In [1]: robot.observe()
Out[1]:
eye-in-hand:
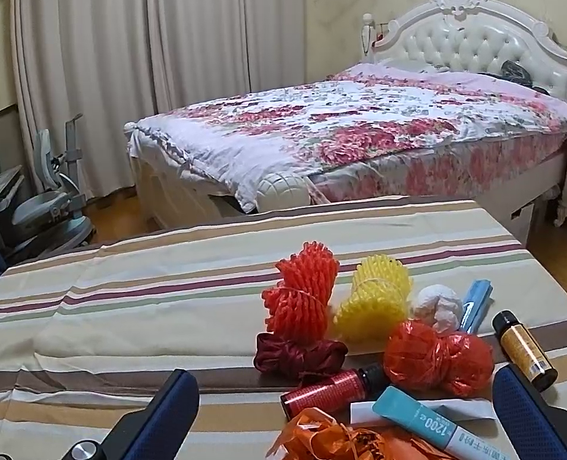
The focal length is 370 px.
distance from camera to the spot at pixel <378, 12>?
261.7 cm

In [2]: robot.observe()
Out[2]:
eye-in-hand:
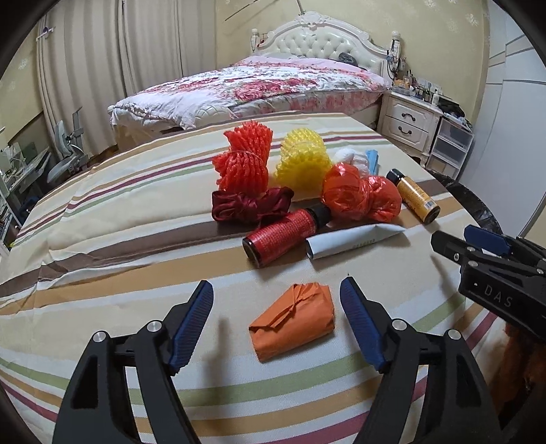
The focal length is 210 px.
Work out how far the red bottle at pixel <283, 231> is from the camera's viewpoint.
14.5 cm

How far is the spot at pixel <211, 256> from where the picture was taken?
15.7 cm

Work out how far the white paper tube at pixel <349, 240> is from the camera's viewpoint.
14.9 cm

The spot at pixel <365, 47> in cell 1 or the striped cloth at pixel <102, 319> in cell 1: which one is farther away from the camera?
the spot at pixel <365, 47> in cell 1

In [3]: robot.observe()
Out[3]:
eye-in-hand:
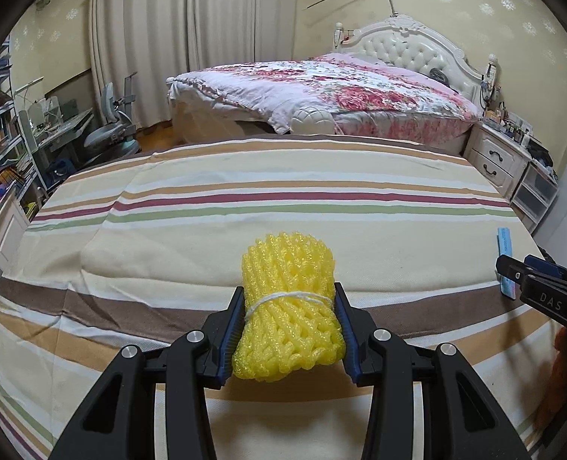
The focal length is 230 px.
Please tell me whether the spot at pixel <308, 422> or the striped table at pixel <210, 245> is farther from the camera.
the striped table at pixel <210, 245>

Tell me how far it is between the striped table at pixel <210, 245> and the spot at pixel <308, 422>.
14.5 cm

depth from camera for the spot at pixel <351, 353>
7.0 cm

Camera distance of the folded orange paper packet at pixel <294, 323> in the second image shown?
10.5 cm

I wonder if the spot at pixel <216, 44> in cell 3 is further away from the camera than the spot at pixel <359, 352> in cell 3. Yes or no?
yes

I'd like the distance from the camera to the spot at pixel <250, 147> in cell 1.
76.9 cm

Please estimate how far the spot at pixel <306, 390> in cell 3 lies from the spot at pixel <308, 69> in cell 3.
140.1 cm

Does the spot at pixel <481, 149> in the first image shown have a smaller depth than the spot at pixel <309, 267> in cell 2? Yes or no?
no

